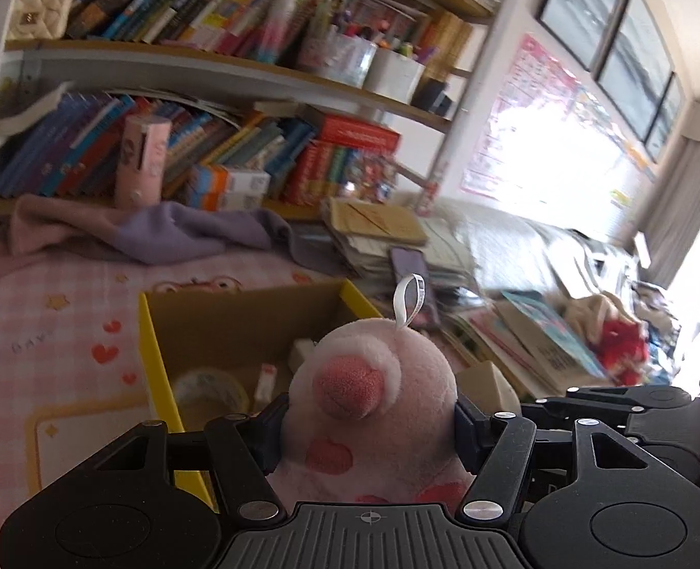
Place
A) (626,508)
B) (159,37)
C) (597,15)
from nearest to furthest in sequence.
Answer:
(626,508)
(159,37)
(597,15)

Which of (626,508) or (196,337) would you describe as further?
(196,337)

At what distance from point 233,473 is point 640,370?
6.200 ft

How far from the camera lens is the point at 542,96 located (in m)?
1.28

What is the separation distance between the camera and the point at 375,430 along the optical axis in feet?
0.35

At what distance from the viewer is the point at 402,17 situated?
26.89 inches

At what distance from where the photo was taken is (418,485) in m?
0.11

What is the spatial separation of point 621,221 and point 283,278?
2.89m

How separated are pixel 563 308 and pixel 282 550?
1800 millimetres

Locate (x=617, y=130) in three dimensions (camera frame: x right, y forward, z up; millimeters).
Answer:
(1531, 1697, 927)

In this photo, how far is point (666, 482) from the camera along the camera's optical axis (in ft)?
0.16

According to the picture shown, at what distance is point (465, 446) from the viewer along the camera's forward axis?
0.337 feet

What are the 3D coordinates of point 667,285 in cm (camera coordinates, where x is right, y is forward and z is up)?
(288.2, 261.2, 4.2)

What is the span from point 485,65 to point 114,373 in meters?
0.90

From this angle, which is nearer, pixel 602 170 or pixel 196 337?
pixel 196 337

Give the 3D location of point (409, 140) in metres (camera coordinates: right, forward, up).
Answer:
(0.163, 1.019, 0.407)

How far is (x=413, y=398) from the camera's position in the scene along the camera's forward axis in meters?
0.11

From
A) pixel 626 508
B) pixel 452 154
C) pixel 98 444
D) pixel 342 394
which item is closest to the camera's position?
pixel 626 508

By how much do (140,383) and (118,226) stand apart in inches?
10.13

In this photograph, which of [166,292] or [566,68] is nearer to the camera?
[166,292]

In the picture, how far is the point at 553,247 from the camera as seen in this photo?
5.190 ft

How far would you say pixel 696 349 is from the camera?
253.0cm
